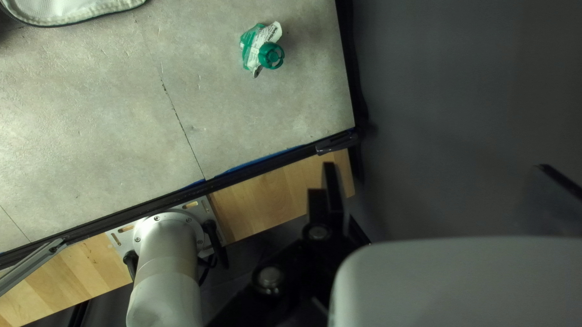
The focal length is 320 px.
[request] How much depth separates pixel (446, 290) from pixel (49, 80)?
[reply] 39.7 centimeters
[request] Tell me the distance between the camera and pixel (381, 80).
[reply] 53.4 centimeters
[request] Can you tell how far pixel (106, 254) is from the camera?
[reply] 60.4 centimeters
[request] Work out how far pixel (233, 78) is from the camera's viewpoint.
[reply] 53.7 centimeters
[request] In this picture, how far from the camera is pixel (314, 115)?
[reply] 60.4 centimeters
